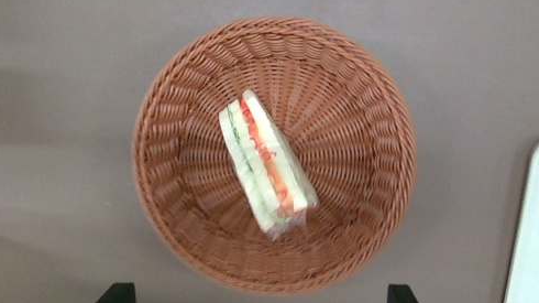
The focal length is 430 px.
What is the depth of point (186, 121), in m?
0.48
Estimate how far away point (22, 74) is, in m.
0.48
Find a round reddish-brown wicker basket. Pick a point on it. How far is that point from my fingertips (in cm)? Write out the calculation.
Where the fingertips would meet: pixel (265, 290), depth ~ 16.3 cm
Round reddish-brown wicker basket: pixel (329, 95), depth ~ 46.9 cm
Forward = object depth - fingertip depth = 46.9 - 16.3 = 30.6 cm
Right of the fingertips ~ 4.8 cm
Down from the fingertips ~ -11.6 cm
Straight-line distance = sqrt(forward**2 + right**2 + down**2) = sqrt(30.6**2 + 4.8**2 + (-11.6)**2) = 33.1 cm
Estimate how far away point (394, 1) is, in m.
0.47
